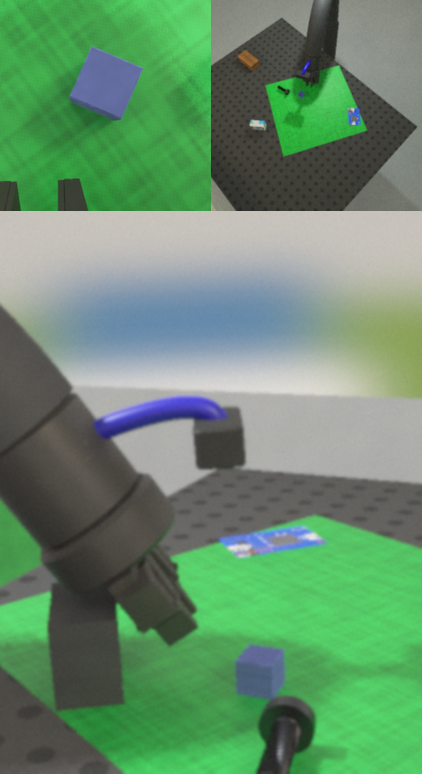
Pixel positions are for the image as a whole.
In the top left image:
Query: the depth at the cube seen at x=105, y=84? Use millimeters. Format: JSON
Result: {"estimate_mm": 122}
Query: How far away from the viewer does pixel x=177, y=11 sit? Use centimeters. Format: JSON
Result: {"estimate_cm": 15.2}
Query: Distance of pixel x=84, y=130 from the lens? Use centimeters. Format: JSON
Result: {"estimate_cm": 14.3}
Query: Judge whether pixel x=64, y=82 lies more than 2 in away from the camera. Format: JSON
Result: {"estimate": true}
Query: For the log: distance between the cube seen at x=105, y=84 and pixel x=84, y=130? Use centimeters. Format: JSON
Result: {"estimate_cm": 3.1}
